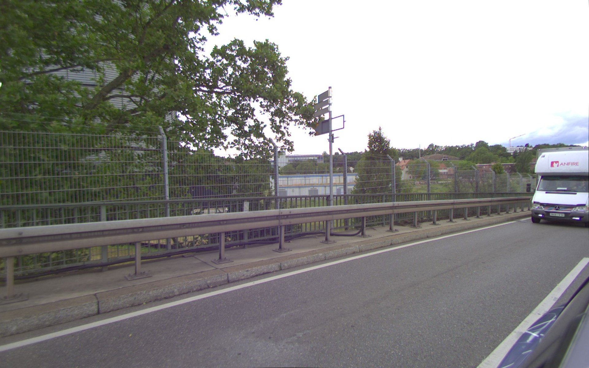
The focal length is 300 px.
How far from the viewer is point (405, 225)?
379 inches

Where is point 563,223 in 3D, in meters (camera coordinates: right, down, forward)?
(10.79, 1.65, 12.05)

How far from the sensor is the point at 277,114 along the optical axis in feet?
34.5

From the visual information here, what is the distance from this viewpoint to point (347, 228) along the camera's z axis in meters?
8.74

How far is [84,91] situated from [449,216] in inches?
497

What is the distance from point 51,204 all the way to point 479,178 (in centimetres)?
1670

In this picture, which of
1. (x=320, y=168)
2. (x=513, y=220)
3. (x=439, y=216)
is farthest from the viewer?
(x=513, y=220)

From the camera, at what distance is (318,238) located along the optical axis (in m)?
29.0

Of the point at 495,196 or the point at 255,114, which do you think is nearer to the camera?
the point at 255,114

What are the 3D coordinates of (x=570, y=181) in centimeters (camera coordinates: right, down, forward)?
(1191, 3, 1297)

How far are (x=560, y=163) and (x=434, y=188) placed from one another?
564 cm

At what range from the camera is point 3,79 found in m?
5.12

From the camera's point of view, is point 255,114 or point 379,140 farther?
point 379,140

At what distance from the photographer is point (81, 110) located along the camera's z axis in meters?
6.49

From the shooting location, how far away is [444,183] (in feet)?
41.6

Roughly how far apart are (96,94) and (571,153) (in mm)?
17108

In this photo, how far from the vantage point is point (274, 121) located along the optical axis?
489 inches

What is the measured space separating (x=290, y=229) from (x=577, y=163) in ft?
40.4

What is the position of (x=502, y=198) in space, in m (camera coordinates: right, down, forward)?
(10.00, 0.82, 14.36)

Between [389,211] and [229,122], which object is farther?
[229,122]

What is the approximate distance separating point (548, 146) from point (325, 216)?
13369 mm

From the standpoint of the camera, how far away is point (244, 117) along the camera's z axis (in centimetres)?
914

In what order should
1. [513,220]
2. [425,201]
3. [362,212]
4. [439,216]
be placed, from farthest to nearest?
[513,220] > [439,216] > [425,201] > [362,212]
